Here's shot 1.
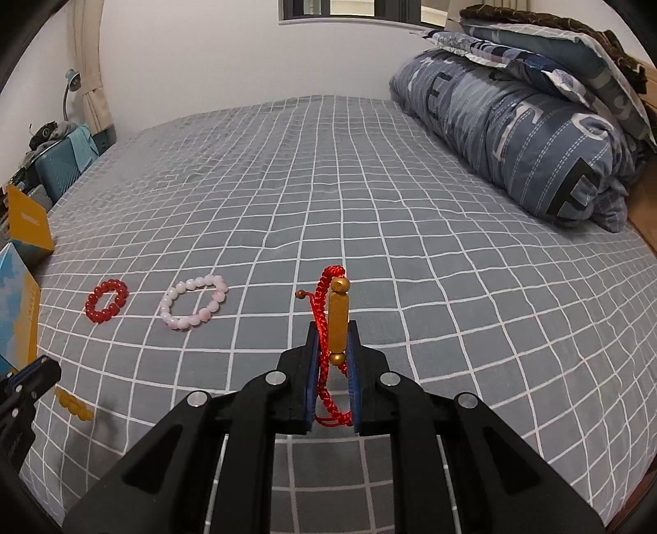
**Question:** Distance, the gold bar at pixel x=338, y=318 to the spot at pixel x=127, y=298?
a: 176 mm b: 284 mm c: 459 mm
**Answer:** b

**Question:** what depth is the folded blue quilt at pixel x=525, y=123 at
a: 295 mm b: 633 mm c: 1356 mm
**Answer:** a

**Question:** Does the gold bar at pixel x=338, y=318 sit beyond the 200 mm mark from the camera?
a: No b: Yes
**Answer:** a

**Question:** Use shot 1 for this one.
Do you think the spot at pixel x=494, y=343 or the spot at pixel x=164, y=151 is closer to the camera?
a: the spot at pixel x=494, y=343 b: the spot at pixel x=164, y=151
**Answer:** a

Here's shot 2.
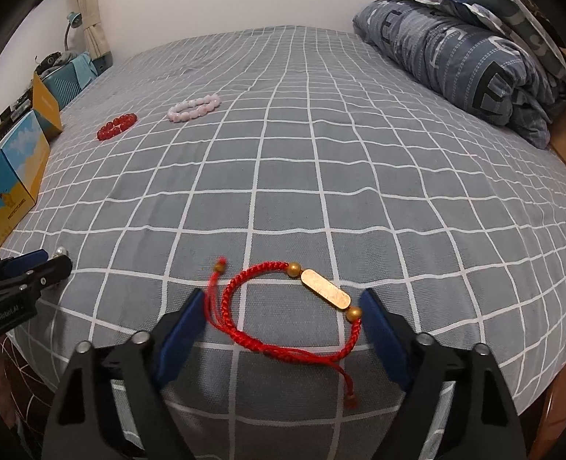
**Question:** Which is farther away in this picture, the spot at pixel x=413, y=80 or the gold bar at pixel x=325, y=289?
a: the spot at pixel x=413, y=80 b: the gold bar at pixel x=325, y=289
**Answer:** a

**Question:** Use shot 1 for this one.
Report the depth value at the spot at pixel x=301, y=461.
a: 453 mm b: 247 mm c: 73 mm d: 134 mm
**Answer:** d

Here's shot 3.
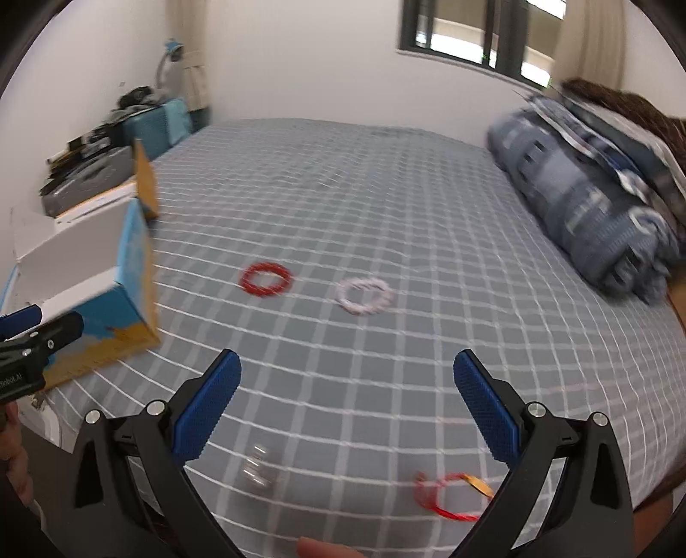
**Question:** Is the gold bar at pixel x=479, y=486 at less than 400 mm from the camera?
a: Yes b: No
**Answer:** a

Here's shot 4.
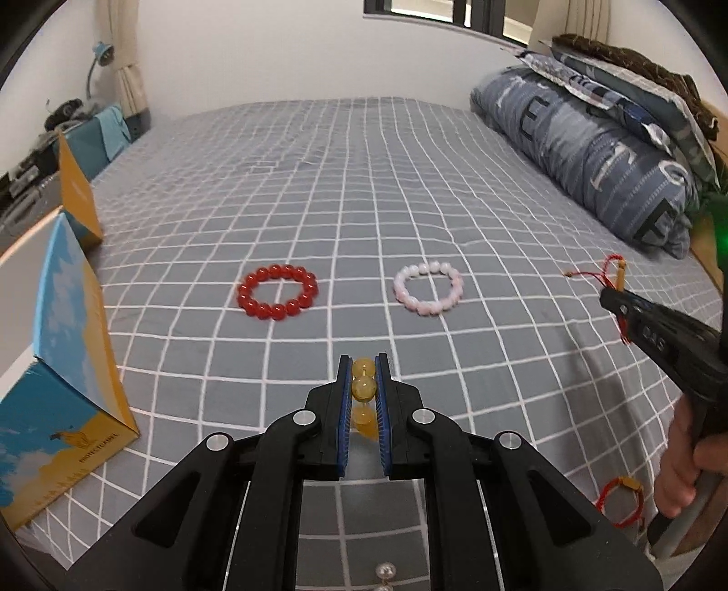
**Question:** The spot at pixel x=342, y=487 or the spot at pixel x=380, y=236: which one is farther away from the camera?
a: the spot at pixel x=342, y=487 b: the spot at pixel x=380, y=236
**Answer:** b

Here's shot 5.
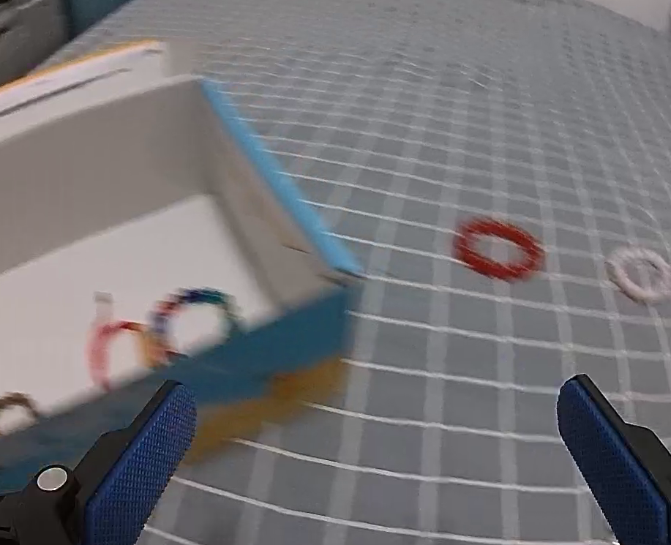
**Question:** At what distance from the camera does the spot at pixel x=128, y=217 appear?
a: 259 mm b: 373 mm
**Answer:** b

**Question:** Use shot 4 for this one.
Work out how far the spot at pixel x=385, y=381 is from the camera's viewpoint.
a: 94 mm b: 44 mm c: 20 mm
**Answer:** a

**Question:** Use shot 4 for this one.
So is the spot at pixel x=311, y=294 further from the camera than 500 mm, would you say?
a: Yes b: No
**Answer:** b

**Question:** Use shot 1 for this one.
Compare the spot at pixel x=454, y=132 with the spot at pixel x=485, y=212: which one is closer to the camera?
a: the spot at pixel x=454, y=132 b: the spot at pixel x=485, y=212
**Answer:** b

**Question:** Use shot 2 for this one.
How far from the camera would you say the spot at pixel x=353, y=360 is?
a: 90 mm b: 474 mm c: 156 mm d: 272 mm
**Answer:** a

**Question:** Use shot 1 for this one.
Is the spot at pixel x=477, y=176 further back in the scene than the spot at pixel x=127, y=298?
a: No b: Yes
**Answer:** b

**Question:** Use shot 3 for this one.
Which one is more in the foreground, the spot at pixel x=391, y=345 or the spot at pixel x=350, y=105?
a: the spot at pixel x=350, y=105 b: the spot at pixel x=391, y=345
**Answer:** b

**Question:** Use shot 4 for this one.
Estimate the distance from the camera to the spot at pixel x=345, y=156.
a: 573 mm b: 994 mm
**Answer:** a

